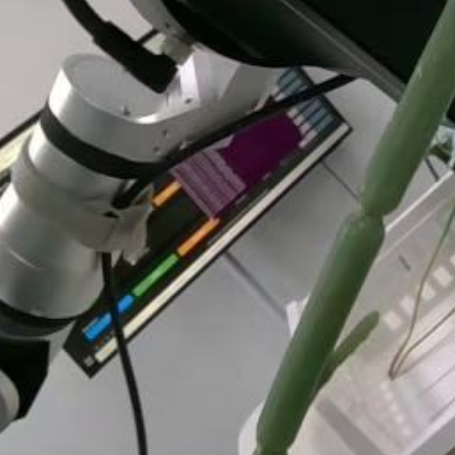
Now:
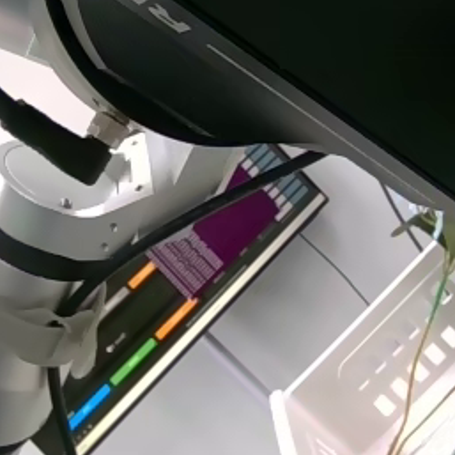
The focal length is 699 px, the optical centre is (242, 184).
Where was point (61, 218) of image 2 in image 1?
[120, 123]
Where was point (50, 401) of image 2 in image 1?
[102, 281]
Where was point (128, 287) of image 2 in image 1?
[152, 204]
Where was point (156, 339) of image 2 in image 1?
[178, 254]
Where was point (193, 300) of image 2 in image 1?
[215, 220]
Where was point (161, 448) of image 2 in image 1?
[178, 358]
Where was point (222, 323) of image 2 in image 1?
[241, 243]
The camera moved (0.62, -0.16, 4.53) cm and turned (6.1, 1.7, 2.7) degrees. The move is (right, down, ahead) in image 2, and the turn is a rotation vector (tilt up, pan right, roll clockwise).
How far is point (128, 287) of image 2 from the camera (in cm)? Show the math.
Match in image 1: (152, 204)
Lens distortion: small
Corrected for the turn = (152, 204) rotated by (-6.1, -1.7, -2.7) degrees = (133, 284)
Disparity in x = 133 − 128 = 5 px, too small to triangulate
Depth by eye ≈ 188.2 cm
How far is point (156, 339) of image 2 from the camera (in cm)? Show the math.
Match in image 1: (178, 254)
Lens distortion: small
Corrected for the turn = (178, 254) rotated by (-6.1, -1.7, -2.7) degrees = (161, 334)
Disparity in x = 161 − 156 = 5 px, too small to triangulate
Depth by eye ≈ 186.2 cm
